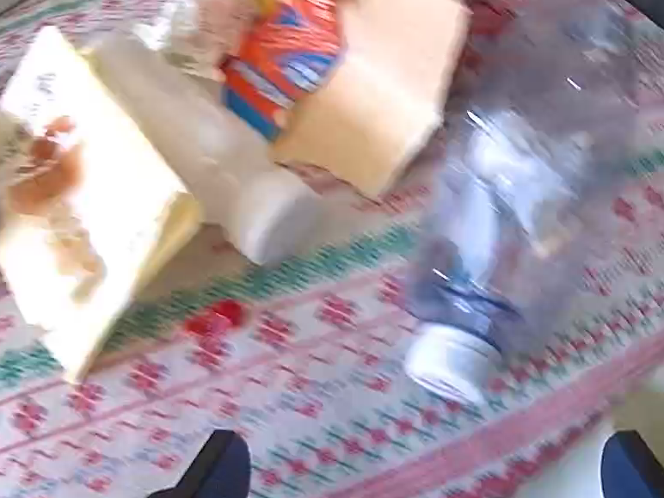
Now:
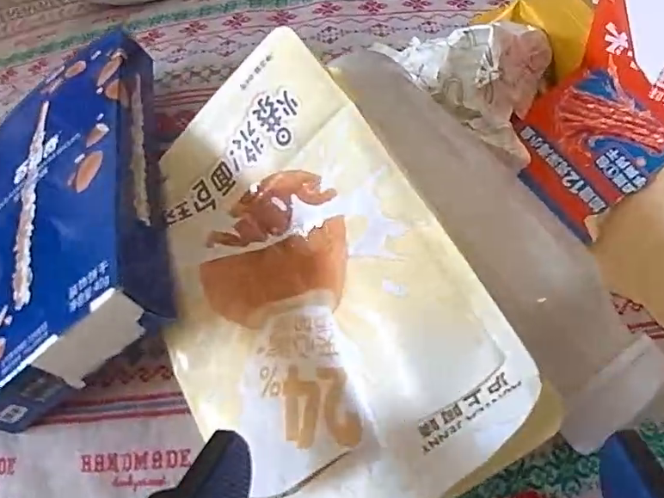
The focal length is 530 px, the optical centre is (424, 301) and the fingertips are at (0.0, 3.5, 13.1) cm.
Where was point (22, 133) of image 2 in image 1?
out of view
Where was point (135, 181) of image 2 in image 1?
out of view
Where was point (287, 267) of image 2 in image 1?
[57, 177]
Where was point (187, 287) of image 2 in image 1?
[1, 203]
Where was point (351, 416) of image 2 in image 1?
[92, 255]
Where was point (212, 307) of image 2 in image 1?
[15, 210]
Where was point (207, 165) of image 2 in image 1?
[12, 128]
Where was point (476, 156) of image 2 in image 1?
[178, 84]
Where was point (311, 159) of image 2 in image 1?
[67, 107]
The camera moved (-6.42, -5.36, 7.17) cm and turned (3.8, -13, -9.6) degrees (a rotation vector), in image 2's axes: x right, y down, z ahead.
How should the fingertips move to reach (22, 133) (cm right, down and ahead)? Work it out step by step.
Same point in image 1: out of view, so can't triangulate
Estimated depth: about 17.7 cm
Right of the camera: about -17.9 cm
Down from the camera: about -7.5 cm
From the fingertips = (right, down, depth) - fingertips = (-17.9, -7.5, 17.7) - (0.0, 3.5, 13.1) = (-17.9, -11.0, 4.6) cm
Between the fingers? no
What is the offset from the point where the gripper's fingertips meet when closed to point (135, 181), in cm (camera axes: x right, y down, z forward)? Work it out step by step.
Same point in image 1: out of view, so can't triangulate
Estimated depth: about 14.7 cm
Right of the camera: about -9.2 cm
Down from the camera: about -3.8 cm
From the fingertips = (right, down, depth) - fingertips = (-9.2, -3.8, 14.7) - (0.0, 3.5, 13.1) = (-9.2, -7.3, 1.6) cm
Between the fingers? no
